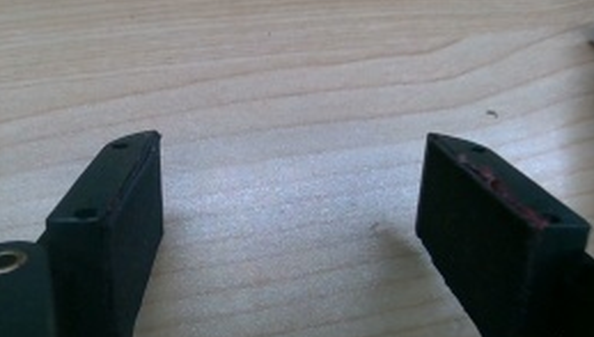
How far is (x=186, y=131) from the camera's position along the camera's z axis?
121 mm

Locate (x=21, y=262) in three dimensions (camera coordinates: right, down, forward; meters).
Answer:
(-0.035, 0.012, 0.061)

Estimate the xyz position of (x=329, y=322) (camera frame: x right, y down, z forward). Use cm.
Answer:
(0.6, 3.1, 10.5)

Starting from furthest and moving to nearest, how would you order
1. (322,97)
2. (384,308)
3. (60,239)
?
(322,97) → (384,308) → (60,239)

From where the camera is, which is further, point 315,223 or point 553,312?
point 315,223

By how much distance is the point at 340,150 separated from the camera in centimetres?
12.4

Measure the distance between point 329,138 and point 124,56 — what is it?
5.9 centimetres

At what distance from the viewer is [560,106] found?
0.455ft

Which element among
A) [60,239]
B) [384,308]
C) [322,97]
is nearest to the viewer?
[60,239]

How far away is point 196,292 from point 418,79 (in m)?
0.081

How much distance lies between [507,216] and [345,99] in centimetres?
6.5

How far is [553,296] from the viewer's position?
72 millimetres

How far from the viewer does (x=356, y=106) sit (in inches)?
5.15

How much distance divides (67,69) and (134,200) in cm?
6.8

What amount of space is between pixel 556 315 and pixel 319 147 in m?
0.064

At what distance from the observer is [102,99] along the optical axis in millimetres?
122

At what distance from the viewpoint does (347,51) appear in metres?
0.139

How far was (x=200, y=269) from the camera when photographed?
10.6cm

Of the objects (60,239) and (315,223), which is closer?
(60,239)

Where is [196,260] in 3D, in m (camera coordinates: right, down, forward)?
(-0.022, 0.020, 0.107)

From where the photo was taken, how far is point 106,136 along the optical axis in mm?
117

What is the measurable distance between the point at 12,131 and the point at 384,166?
0.091 m

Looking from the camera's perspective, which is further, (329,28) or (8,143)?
(329,28)
